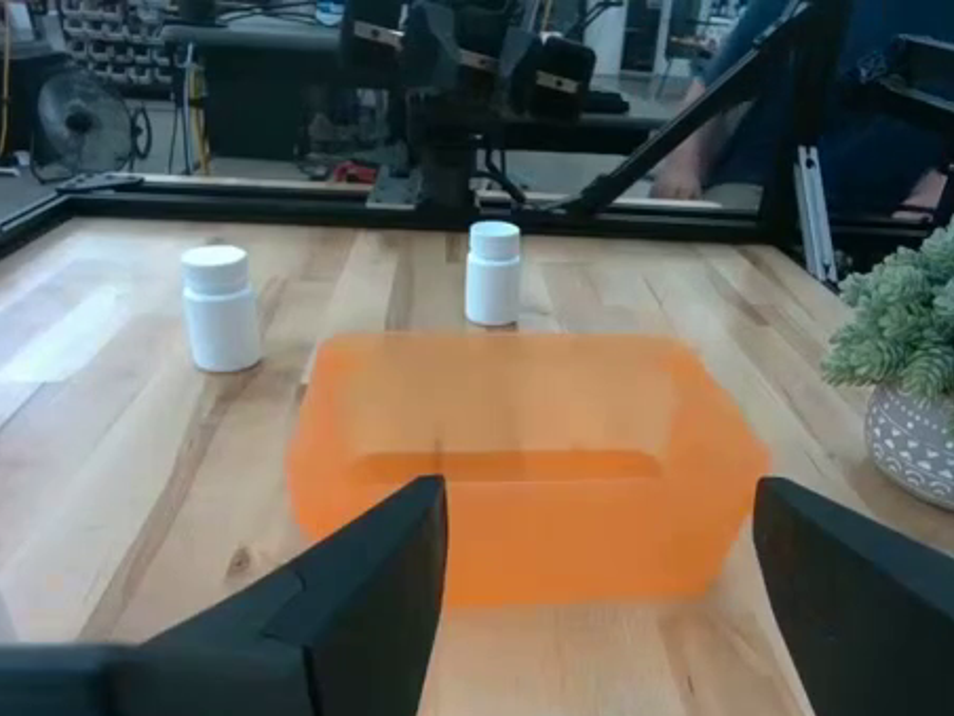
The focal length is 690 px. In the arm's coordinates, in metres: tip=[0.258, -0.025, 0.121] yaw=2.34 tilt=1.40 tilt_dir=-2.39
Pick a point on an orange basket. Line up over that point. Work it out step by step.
Orange basket: at (581, 431)
Going straight down, the gripper lands: below the image
Offset right in the image: about 0.024 m
Offset up in the image: about 0.229 m
Image right, in the arm's axes = (cos(yaw), sin(yaw)) = (cos(2.34), sin(2.34)) = (-0.696, 0.718)
Image up, in the arm's axes = (-sin(yaw), cos(yaw)) = (-0.718, -0.696)
Move = offset right * image right + offset up * image up = 0.024 * (-0.696, 0.718) + 0.229 * (-0.718, -0.696) = (-0.181, -0.142) m
Goal = tip + move = (0.258, -0.025) + (-0.181, -0.142) = (0.077, -0.167) m
Length of the move = sqrt((-0.181)^2 + (-0.142)^2) = 0.230 m
Lined up before the move (within 0.02 m)? 0.230 >= 0.02, so no
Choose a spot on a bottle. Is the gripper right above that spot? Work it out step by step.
Bottle: at (220, 294)
Going straight down, the gripper lands: below the image
Offset right in the image: about -0.195 m
Offset up in the image: about 0.299 m
Image right, in the arm's axes = (cos(yaw), sin(yaw)) = (cos(2.34), sin(2.34)) = (-0.696, 0.718)
Image up, in the arm's axes = (-sin(yaw), cos(yaw)) = (-0.718, -0.696)
Move = offset right * image right + offset up * image up = -0.195 * (-0.696, 0.718) + 0.299 * (-0.718, -0.696) = (-0.079, -0.348) m
Goal = tip + move = (0.258, -0.025) + (-0.079, -0.348) = (0.179, -0.373) m
Length of the move = sqrt((-0.079)^2 + (-0.348)^2) = 0.357 m
Lined up (within 0.02 m)? 0.357 >= 0.02, so no
